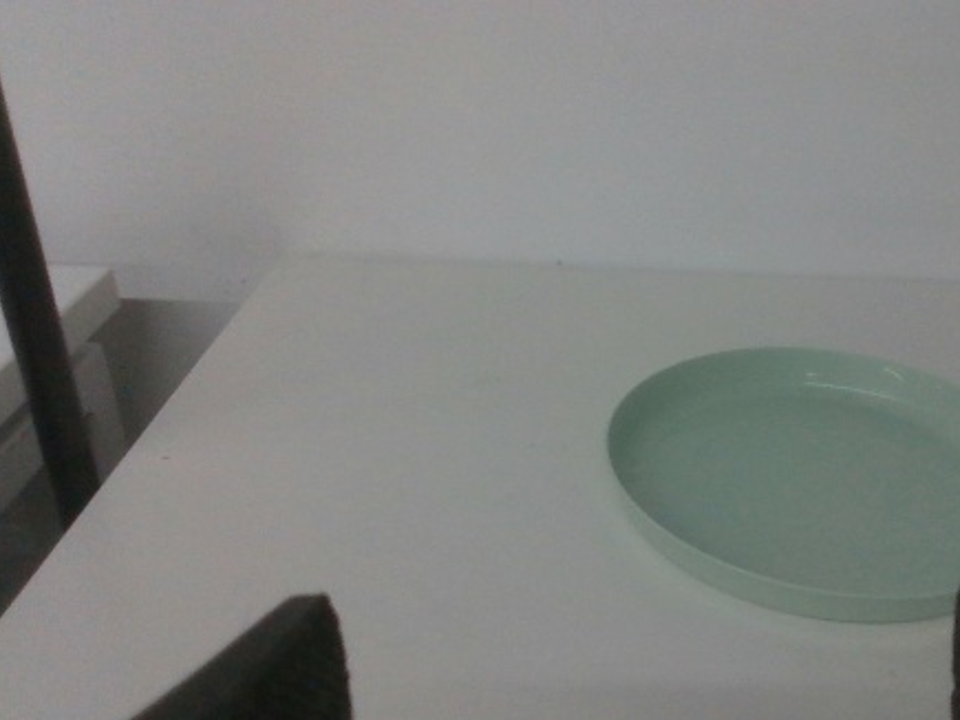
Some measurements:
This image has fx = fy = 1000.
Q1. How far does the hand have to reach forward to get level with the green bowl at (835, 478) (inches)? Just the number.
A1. 11.3

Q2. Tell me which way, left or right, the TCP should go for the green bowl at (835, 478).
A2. right

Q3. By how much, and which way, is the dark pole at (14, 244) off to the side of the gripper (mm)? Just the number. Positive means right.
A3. -229

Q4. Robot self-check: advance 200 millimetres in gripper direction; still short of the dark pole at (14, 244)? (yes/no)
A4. Yes.

